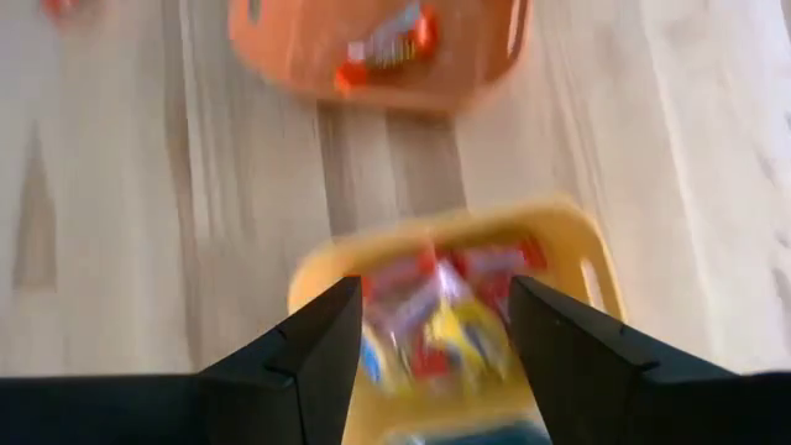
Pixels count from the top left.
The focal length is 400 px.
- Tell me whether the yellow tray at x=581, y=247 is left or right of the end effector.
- Right
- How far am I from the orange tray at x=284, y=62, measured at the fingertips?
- Approximately 0.219 m
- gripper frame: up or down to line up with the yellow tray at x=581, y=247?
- Down
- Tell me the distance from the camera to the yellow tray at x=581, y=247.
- Approximately 0.206 m
